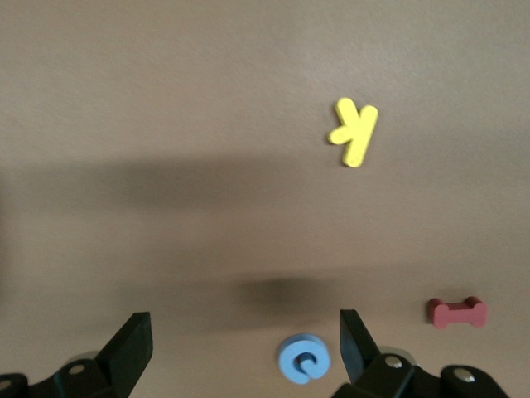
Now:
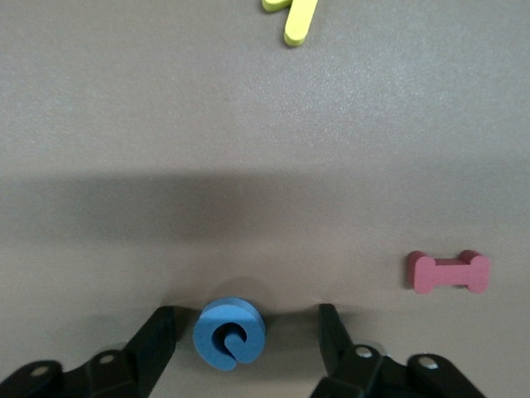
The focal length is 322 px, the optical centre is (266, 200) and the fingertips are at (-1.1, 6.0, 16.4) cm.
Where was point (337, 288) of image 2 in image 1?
[378, 324]
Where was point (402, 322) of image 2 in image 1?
[425, 347]
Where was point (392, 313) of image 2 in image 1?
[419, 342]
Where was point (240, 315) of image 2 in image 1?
[312, 347]
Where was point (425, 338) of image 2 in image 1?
[443, 359]
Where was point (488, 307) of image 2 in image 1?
[486, 335]
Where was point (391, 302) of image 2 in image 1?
[417, 334]
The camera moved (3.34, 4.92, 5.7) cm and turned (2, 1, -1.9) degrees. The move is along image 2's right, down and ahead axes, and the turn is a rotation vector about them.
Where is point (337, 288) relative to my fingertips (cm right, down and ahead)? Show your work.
In image 1: (378, 324)
Lens distortion: small
Without the rotation = (378, 324) rotated by (-2, -1, 1.9) degrees = (369, 340)
Shift in y = 340 - 288 = 52 px
Pixels from centre = 340 - 200 = 140 px
Depth = (focal length * move down - pixels from centre * move ahead) / shift = (322 * 4.92 - 140 * 5.7) / 52 = (1584.24 - 798) / 52 = 786.24 / 52 = 15.1 cm
Right of the camera = (x - centre x) * depth / focal length = (337 - 266) * 15.1 / 322 = 3.3 cm
Down from the camera = (y - centre y) * depth / focal length = (288 - 200) * 15.1 / 322 = 4.1 cm
From the fingertips = (right, down, depth) - fingertips = (3.3, 4.1, 15.1) - (-1.1, 6.0, 16.4) = (4.4, -1.9, -1.3) cm
Between the fingers? no
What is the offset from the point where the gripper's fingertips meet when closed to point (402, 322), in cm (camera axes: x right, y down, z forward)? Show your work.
In image 1: (425, 347)
Lens distortion: small
Without the rotation = (425, 347) rotated by (-2, -1, 1.9) degrees = (416, 365)
Shift in y = 365 - 322 = 43 px
Pixels from centre = 365 - 200 = 165 px
Depth = (focal length * move down - pixels from centre * move ahead) / shift = (322 * 4.92 - 165 * 5.7) / 43 = (1584.24 - 940.5) / 43 = 643.74 / 43 = 15.0 cm
Right of the camera = (x - centre x) * depth / focal length = (402 - 266) * 15.0 / 322 = 6.3 cm
Down from the camera = (y - centre y) * depth / focal length = (322 - 200) * 15.0 / 322 = 5.7 cm
From the fingertips = (right, down, depth) - fingertips = (6.3, 5.7, 15.0) - (-1.1, 6.0, 16.4) = (7.4, -0.3, -1.4) cm
Between the fingers? no
